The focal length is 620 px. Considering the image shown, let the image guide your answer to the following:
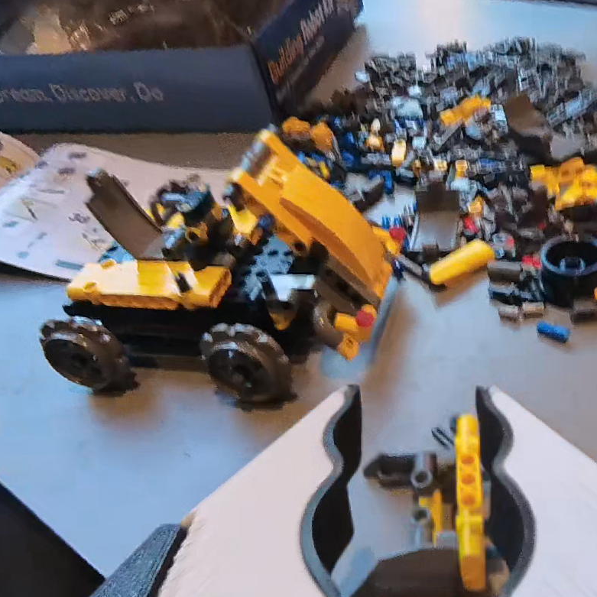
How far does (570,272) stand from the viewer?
0.27 metres

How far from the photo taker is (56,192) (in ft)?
1.56

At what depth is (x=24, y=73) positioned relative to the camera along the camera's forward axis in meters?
0.56

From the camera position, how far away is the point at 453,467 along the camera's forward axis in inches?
8.25

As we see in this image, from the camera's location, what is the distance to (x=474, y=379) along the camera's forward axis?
262 millimetres

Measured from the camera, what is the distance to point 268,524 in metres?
0.09

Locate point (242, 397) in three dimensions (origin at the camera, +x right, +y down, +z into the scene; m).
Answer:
(-0.023, 0.047, 0.281)

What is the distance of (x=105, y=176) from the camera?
0.32 meters

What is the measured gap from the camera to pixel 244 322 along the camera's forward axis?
0.30 meters

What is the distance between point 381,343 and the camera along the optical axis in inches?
11.69
